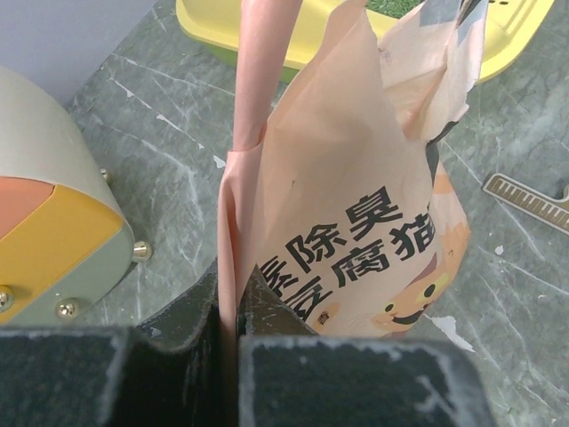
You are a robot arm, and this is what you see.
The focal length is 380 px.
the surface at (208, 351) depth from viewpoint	2.5 in
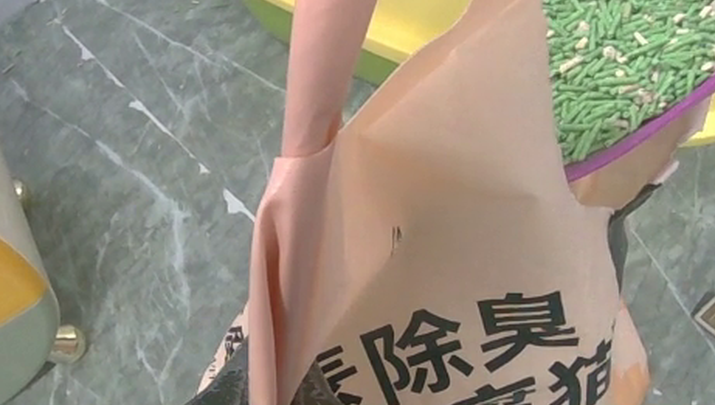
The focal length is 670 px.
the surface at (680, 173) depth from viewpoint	15.9 in
